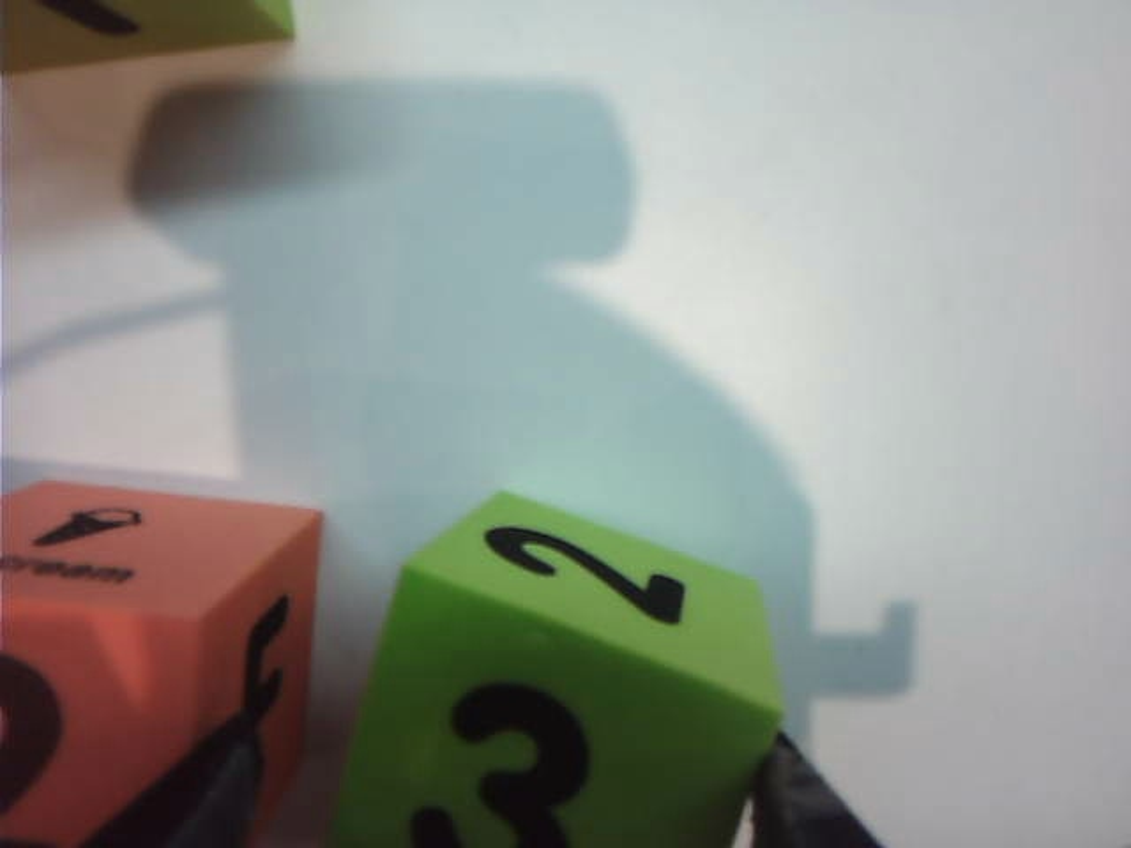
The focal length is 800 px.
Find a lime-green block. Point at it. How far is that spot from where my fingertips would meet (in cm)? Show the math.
Where the fingertips would meet: at (502, 747), depth: about 9.5 cm
Lime-green block: at (557, 709), depth: about 9.6 cm
Forward = object depth - fingertip depth = 9.6 - 9.5 = 0.1 cm
Right of the fingertips: about 0.7 cm
Down from the fingertips: about -0.4 cm
Straight-line distance = sqrt(forward^2 + right^2 + down^2) = sqrt(0.1^2 + 0.7^2 + (-0.4)^2) = 0.8 cm
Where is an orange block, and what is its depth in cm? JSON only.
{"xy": [133, 663], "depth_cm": 9.4}
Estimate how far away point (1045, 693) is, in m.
0.158
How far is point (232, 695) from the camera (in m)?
0.108
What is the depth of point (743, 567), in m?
0.152
